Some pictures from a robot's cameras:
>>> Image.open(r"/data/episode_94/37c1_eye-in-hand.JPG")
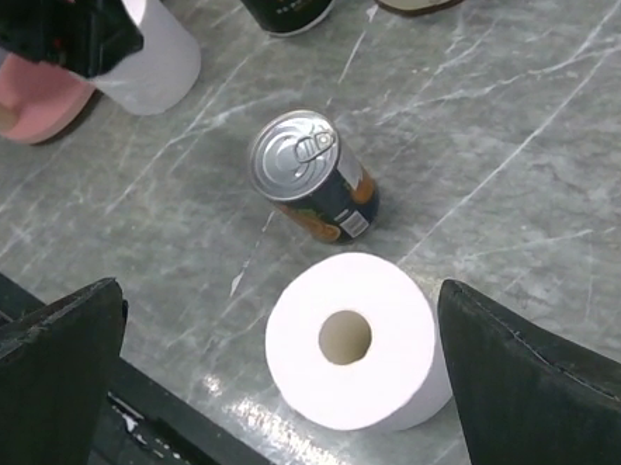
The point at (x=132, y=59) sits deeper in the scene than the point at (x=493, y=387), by 44 centimeters.
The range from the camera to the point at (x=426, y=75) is 50 centimeters.
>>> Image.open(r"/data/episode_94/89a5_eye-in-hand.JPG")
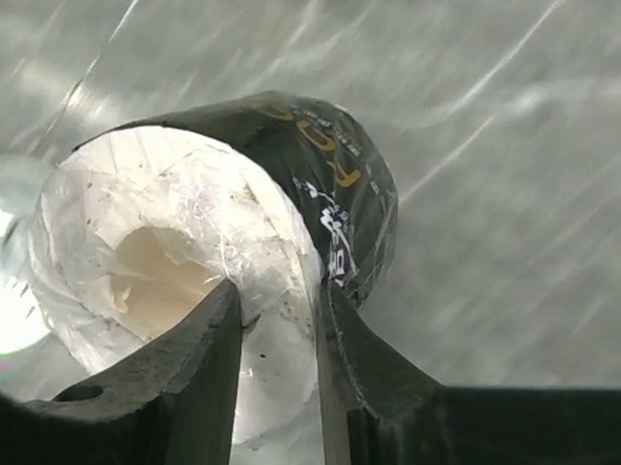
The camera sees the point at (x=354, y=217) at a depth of 17 centimeters.
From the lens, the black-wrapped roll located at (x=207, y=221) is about 15 centimeters away.
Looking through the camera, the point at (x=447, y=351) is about 32 centimeters away.
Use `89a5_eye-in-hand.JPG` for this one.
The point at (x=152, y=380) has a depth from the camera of 8 centimeters.
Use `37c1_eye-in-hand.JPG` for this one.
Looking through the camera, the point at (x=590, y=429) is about 7 centimeters away.
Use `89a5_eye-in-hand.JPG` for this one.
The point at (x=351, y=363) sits 9 centimeters from the camera.
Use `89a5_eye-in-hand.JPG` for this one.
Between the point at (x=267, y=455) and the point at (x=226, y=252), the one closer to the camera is the point at (x=226, y=252).
